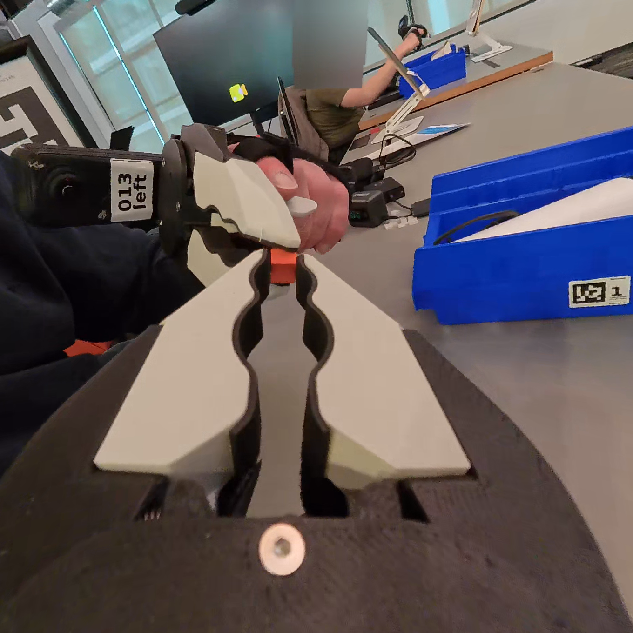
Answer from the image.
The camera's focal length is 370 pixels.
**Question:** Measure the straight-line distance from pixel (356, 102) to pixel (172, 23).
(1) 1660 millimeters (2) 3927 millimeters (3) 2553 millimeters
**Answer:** (3)

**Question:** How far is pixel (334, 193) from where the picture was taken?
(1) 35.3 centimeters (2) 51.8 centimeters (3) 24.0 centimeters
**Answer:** (3)

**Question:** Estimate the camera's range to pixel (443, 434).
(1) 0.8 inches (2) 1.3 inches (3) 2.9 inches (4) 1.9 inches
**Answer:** (3)

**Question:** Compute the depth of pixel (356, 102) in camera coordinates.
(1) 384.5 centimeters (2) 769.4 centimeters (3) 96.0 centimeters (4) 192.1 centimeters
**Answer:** (4)

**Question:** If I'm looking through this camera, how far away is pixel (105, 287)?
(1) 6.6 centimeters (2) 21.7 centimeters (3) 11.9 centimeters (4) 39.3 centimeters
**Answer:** (4)

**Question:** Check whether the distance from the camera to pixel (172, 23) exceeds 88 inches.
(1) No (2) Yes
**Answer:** (2)

